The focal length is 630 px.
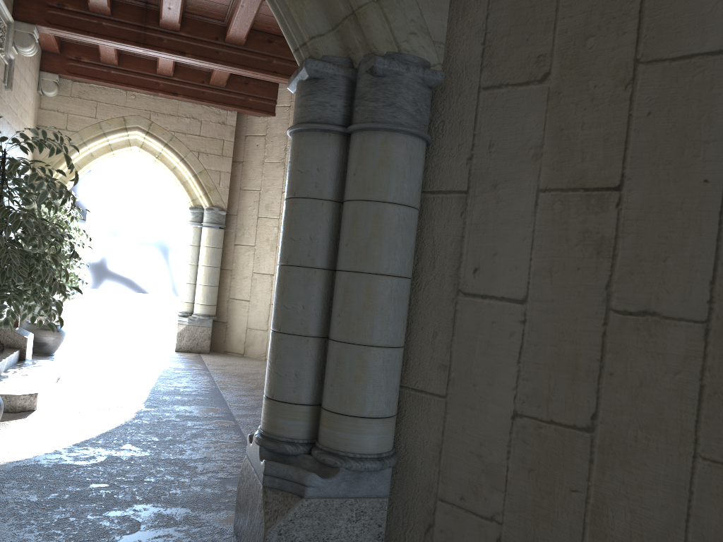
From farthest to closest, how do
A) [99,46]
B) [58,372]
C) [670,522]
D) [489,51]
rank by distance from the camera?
[99,46], [58,372], [489,51], [670,522]

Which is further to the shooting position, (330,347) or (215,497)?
(215,497)

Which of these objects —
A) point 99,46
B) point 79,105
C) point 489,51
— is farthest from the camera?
point 79,105

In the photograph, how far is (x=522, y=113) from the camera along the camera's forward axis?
1.94m

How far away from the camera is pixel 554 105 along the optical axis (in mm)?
1866

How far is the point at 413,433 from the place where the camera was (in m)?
2.15

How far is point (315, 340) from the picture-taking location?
212 cm

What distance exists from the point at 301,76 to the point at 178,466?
2.05 metres

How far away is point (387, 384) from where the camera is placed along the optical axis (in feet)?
6.70

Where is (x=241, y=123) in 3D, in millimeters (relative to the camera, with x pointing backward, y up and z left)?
(-7748, 2193, 1483)

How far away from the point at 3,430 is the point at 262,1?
362cm

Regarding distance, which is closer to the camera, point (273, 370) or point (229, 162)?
point (273, 370)

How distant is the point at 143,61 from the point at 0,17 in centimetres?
223

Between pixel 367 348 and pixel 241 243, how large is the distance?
5953 mm

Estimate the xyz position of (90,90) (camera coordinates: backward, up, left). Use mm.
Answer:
(-6991, 2342, 3034)

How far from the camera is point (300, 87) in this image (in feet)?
7.04

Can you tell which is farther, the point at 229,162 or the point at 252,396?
the point at 229,162

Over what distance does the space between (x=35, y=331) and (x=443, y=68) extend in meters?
5.25

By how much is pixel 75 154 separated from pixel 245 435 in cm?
463

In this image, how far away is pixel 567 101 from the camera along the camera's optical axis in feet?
6.03

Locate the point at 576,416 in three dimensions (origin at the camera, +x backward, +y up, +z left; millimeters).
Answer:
(-1766, -329, -607)

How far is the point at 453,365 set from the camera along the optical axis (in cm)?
205

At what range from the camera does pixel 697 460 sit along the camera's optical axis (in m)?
1.55
